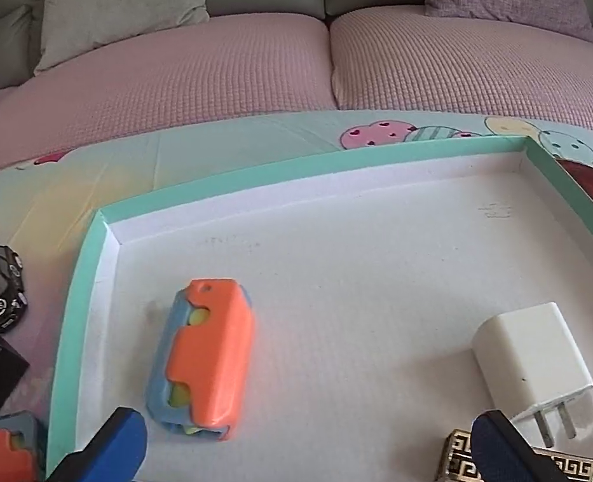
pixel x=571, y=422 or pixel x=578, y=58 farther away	pixel x=578, y=58
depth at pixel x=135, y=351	179 mm
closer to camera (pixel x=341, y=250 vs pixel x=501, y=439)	pixel x=501, y=439
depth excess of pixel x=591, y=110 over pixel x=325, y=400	209 mm
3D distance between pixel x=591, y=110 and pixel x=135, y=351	526 mm
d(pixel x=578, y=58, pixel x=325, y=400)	666 mm
